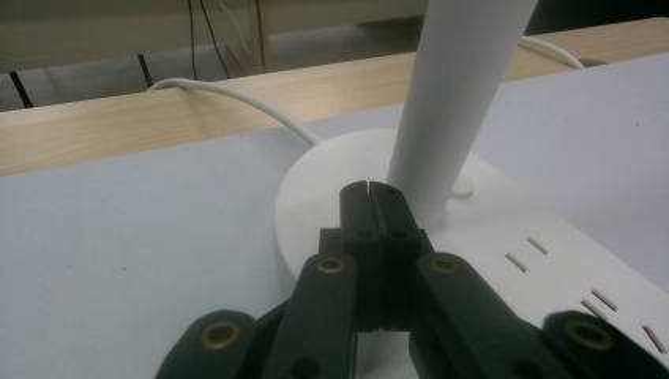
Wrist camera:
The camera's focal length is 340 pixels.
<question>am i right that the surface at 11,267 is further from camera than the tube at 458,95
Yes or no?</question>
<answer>yes</answer>
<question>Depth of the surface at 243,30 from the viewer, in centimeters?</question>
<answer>around 118.9 cm</answer>
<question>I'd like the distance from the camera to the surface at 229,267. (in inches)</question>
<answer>around 5.6 in</answer>
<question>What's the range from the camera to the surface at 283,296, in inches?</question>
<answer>around 5.3 in</answer>
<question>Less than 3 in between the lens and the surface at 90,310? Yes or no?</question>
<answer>no</answer>
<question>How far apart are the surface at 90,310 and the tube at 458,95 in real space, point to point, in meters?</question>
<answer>around 0.144 m</answer>
